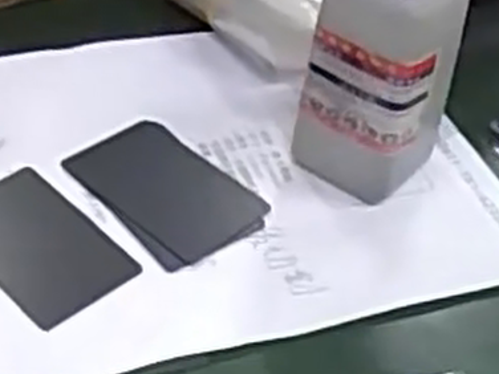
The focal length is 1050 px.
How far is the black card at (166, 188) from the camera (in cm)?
49.3
